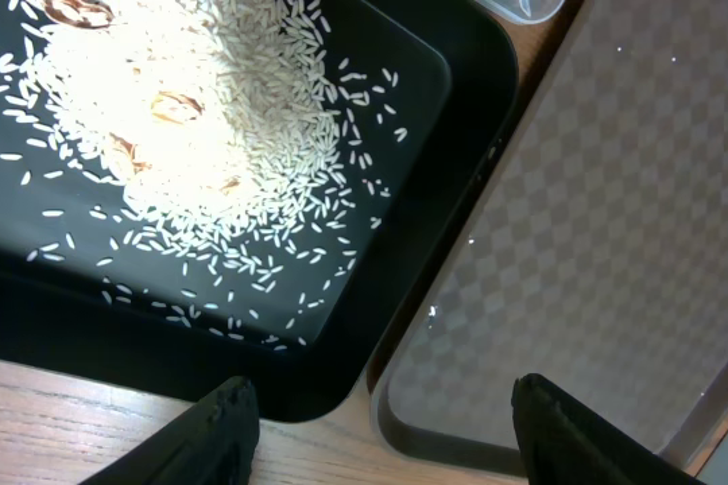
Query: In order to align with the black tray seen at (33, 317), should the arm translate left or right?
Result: Left
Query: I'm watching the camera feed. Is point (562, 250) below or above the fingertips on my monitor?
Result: Above
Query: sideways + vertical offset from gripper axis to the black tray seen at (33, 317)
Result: 13.7cm to the left, then 2.9cm down
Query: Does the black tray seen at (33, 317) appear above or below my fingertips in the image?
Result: Above
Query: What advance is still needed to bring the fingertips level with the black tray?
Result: 7.0cm
